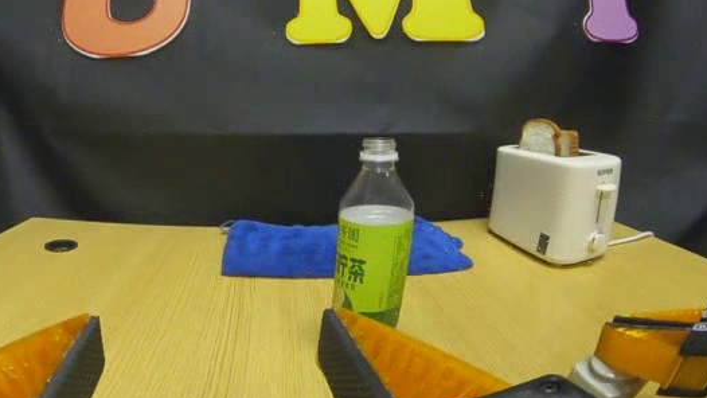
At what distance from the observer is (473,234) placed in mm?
675

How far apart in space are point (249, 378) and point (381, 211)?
17.8cm

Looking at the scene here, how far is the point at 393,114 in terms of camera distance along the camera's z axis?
0.655 meters

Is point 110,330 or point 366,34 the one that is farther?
point 366,34

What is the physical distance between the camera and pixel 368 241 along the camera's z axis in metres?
0.310

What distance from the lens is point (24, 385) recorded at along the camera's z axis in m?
0.080

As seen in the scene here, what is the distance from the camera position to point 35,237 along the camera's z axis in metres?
0.521

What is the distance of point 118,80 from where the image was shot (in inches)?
23.43

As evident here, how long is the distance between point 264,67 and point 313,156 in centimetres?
17.6

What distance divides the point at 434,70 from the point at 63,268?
0.633 meters

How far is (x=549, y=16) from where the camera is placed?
0.647 metres

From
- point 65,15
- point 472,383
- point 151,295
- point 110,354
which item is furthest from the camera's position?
point 65,15

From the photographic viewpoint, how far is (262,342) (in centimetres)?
36.4

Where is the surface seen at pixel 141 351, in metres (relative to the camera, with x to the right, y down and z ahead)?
(-0.169, 0.159, 0.317)

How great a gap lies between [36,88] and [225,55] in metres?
0.357

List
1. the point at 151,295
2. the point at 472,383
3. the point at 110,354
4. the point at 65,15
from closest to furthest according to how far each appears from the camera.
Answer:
the point at 472,383 < the point at 110,354 < the point at 151,295 < the point at 65,15

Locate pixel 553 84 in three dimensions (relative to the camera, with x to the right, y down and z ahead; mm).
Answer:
(374, -205, 681)

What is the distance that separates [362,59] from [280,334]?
0.471 m

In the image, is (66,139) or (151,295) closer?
(151,295)

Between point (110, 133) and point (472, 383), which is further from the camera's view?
point (110, 133)

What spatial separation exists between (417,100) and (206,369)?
0.525 m

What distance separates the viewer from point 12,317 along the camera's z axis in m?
0.310

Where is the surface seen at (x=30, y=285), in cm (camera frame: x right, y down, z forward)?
(-35.9, 13.3, 38.1)
